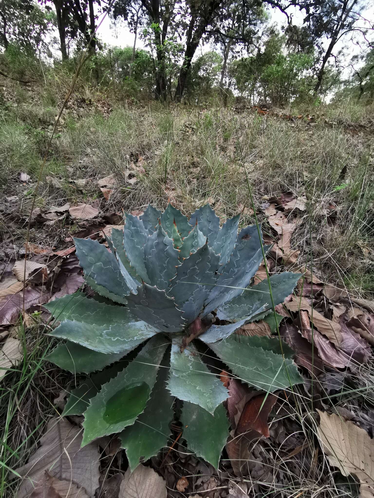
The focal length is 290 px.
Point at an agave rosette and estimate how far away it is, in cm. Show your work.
Location: (158, 329)
Endpoints: (122, 447), (218, 217)
Apparent size = sqrt((218 - 122)^2 + (447 - 217)^2) = 249 px
Actual size: about 41.2 cm
Depth = focal length * actual size / apparent size = 290 * 41.2 / 249 = 48.0 cm
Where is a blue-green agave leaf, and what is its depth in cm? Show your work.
Location: (125, 394)
Endpoints: (84, 445), (165, 341)
Apparent size = sqrt((165 - 84)^2 + (445 - 341)^2) = 132 px
Actual size: about 20.2 cm
Depth = focal length * actual size / apparent size = 290 * 20.2 / 132 = 44.4 cm
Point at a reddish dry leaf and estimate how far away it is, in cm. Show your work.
Location: (322, 344)
Endpoints: (298, 314), (343, 367)
Apparent size = sqrt((343 - 298)^2 + (367 - 314)^2) = 70 px
Actual size: about 12.7 cm
Depth = focal length * actual size / apparent size = 290 * 12.7 / 70 = 52.6 cm
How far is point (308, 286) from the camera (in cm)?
66.5
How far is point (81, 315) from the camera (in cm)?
53.4
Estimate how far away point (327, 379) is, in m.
0.49
